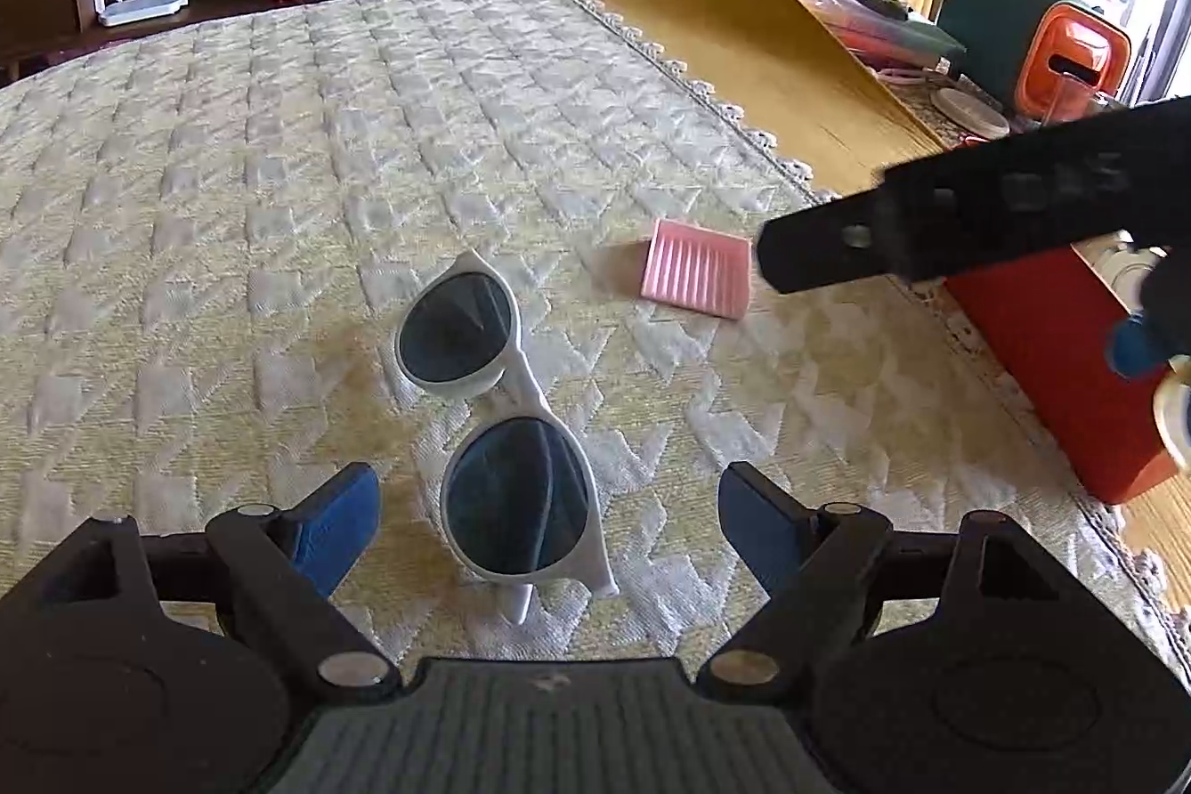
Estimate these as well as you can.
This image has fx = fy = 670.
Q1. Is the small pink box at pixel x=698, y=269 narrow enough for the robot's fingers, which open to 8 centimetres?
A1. Yes.

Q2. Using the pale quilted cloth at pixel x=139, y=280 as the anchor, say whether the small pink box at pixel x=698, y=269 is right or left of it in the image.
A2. right

